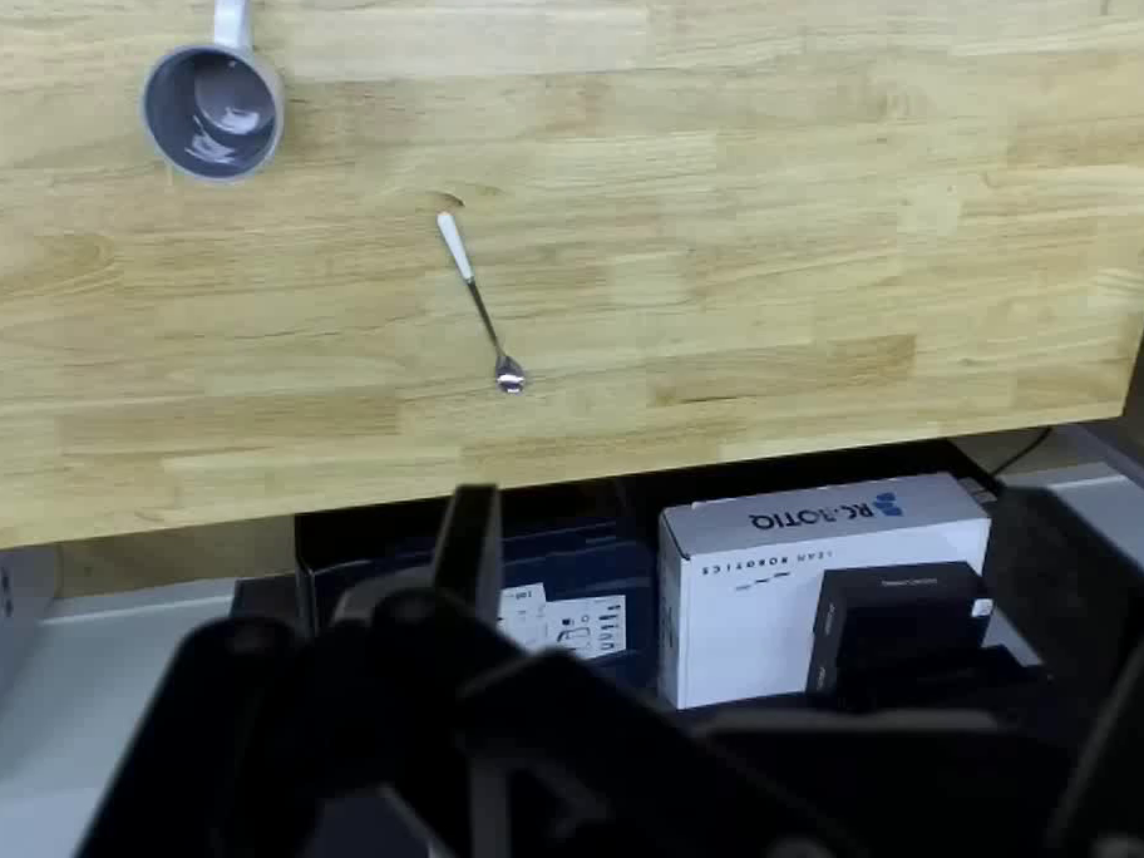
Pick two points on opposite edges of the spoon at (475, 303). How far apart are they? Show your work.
True size: about 17.0 cm
Edge pixels: (436, 217), (517, 393)
Size in pixels = sqrt((517 - 436)^2 + (393 - 217)^2) = 194 px
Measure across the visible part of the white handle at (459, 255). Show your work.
True size: about 5.9 cm
Edge pixels: (442, 214), (470, 280)
Size in pixels = sqrt((470 - 442)^2 + (280 - 214)^2) = 72 px
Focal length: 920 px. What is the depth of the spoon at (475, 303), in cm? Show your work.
Depth = focal length * true size / size in pixels = 920 * 17.0 / 194 = 80.6 cm
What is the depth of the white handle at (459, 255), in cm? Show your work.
Depth = focal length * true size / size in pixels = 920 * 5.9 / 72 = 75.4 cm
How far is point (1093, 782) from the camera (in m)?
0.077
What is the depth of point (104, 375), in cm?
76.7
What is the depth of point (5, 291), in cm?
72.4
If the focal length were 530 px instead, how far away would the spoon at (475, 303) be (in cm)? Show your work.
Depth = focal length * true size / size in pixels = 530 * 17.0 / 194 = 46.4 cm
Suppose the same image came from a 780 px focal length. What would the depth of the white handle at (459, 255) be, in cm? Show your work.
Depth = focal length * true size / size in pixels = 780 * 5.9 / 72 = 63.9 cm
